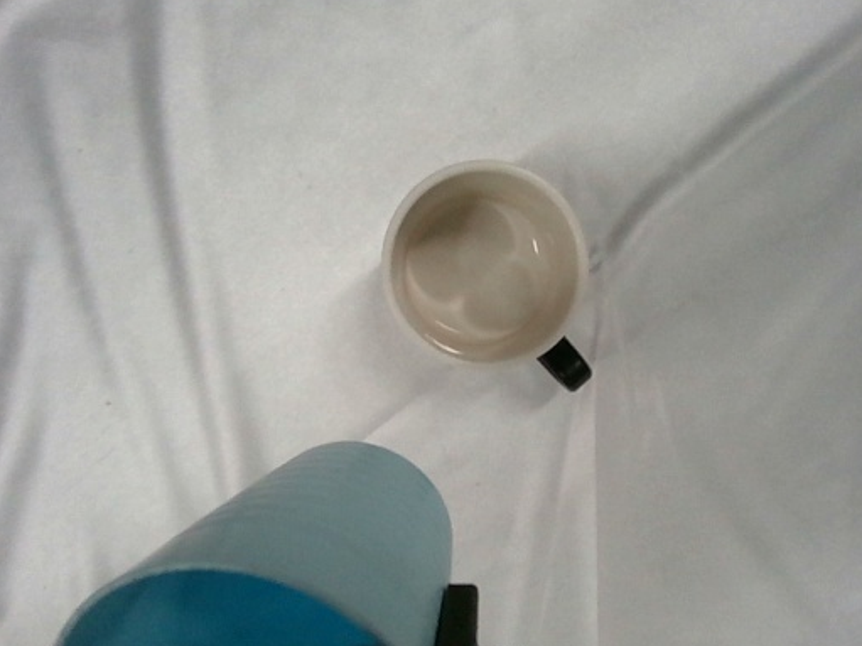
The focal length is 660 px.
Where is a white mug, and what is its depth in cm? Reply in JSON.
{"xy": [484, 252], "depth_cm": 37.3}
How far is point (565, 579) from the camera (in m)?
0.415
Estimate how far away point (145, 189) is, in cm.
36.5
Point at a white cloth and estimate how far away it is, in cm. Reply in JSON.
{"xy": [758, 528], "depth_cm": 41.4}
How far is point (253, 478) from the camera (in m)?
0.395
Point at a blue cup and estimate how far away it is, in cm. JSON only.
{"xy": [324, 562], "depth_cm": 11.7}
